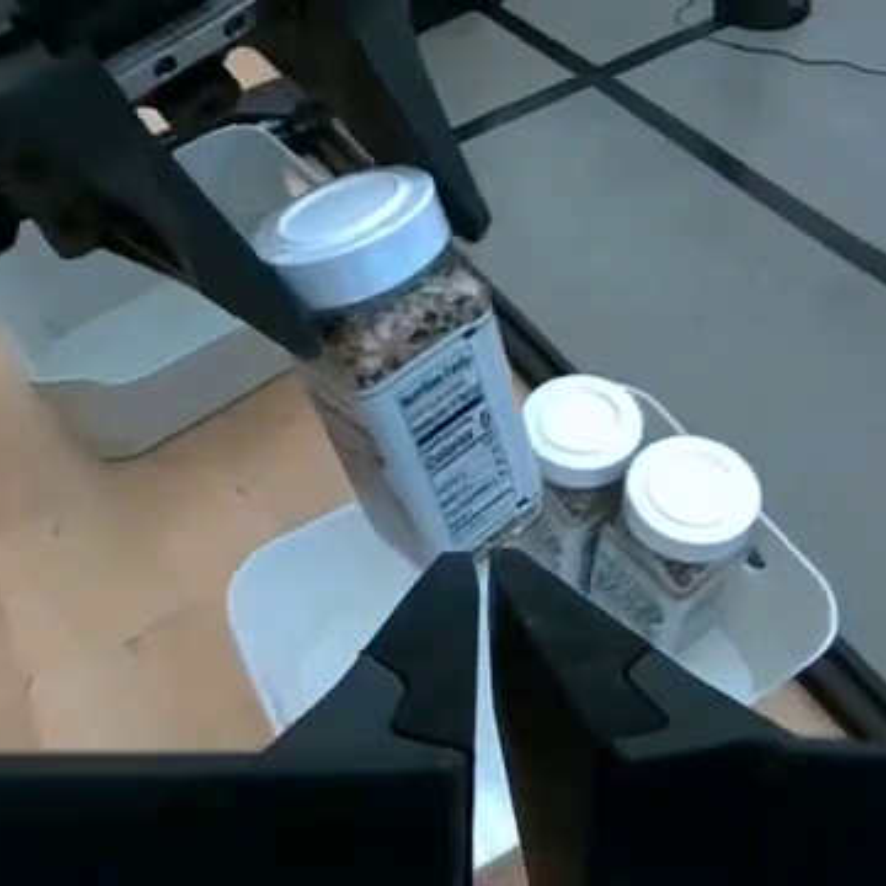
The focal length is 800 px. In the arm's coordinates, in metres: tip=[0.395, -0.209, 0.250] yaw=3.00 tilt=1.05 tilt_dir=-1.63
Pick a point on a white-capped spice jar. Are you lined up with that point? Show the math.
White-capped spice jar: at (407, 370)
Spot straight below the gripper: below the image
Offset right in the image ≈ -0.014 m
Offset up in the image ≈ 0.074 m
Image right, in the arm's axes = (cos(yaw), sin(yaw)) = (cos(3.00), sin(3.00)) = (-0.990, 0.141)
Image up, in the arm's axes = (-sin(yaw), cos(yaw)) = (-0.141, -0.990)
Move = offset right × image right + offset up × image up = -0.014 × (-0.990, 0.141) + 0.074 × (-0.141, -0.990) = (0.003, -0.075) m
Goal = tip + move = (0.395, -0.209) + (0.003, -0.075) = (0.398, -0.284) m
Distance to move = √(0.003² + (-0.075)²) = 0.075 m
Lined up (within 0.02 m)? 0.075 ≥ 0.02, so no
